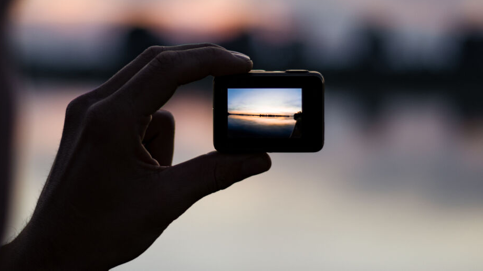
Q: how wide the small camera at (268, 111) is?
A: My estimate is 6.2 centimeters.
